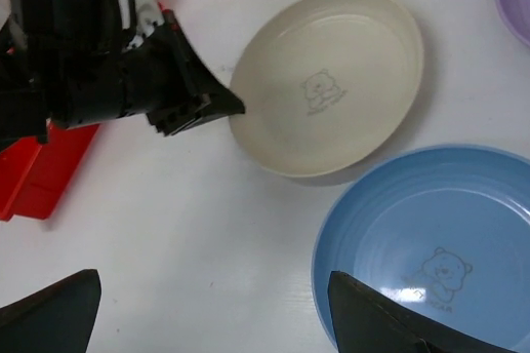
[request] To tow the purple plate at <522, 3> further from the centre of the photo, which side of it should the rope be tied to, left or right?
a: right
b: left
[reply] a
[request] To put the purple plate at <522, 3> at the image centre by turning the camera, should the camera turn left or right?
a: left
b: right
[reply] b
